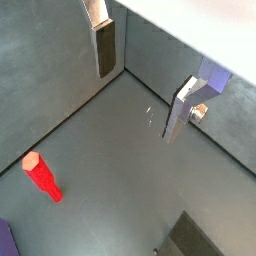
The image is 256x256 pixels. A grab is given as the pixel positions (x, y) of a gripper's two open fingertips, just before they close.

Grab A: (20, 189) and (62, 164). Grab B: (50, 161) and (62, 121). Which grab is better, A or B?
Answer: A

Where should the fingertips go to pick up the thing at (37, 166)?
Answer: [[27, 190], [54, 159]]

